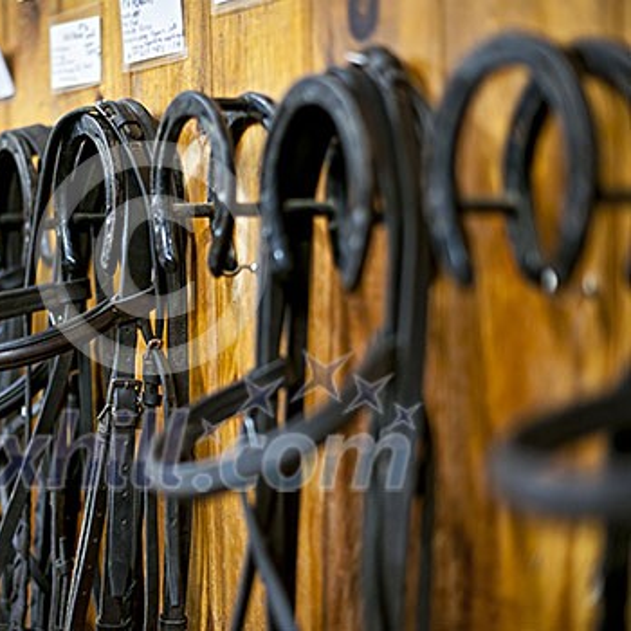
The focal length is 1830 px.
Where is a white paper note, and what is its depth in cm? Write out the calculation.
Position in the image: (76, 53)
Endpoints: (67, 89), (83, 18)
Apparent span = sqrt((83 - 67)**2 + (89 - 18)**2) = 73 px
Actual span ~ 6.5 cm
Distance from the camera = focal length * actual span / apparent span = 1830 * 6.5 / 73 = 162.9 cm
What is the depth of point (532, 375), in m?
1.173
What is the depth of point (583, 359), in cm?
114.5
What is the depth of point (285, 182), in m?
1.262
